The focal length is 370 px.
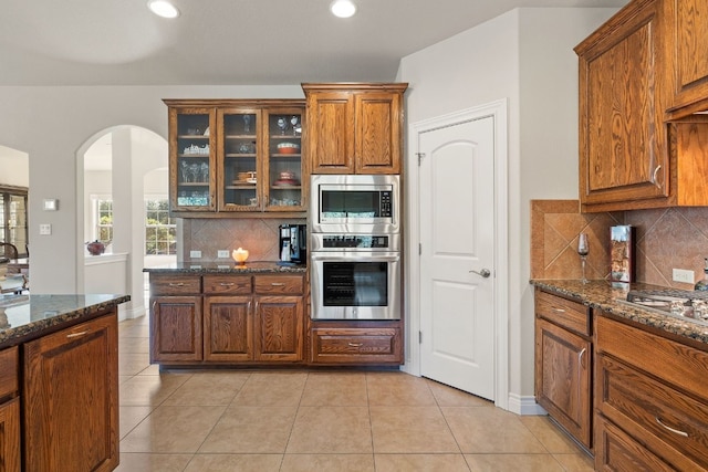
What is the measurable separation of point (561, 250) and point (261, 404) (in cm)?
230

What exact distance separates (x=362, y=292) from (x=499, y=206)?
1.29 m

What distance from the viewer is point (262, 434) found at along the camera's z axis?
2209 millimetres

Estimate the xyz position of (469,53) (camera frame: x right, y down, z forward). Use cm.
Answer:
(85, -134, 272)

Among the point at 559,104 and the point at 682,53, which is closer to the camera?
the point at 682,53

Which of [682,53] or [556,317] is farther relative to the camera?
[556,317]

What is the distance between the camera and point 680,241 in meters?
2.06

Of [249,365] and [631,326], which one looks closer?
[631,326]

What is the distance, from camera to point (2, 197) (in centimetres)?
736

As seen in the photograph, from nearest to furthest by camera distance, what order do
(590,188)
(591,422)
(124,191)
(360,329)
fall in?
(591,422)
(590,188)
(360,329)
(124,191)

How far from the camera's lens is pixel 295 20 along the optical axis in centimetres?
263

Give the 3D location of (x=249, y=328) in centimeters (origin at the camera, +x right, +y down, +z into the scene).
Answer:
(-88, 78, 313)

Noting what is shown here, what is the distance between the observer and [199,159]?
354 cm

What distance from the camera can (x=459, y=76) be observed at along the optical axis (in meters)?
2.78

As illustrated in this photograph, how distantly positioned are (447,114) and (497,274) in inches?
49.6

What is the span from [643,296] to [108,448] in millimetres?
2558

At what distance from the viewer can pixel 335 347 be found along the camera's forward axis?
10.2ft

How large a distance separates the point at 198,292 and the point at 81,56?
2248 mm

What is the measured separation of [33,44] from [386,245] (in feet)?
10.7

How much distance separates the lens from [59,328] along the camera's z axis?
1395 mm

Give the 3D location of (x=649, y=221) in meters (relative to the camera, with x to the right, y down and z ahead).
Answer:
(1.81, -0.09, 2.27)

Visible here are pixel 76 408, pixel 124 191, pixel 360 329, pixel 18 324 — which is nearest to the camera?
pixel 18 324

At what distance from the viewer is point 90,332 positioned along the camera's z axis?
155 centimetres
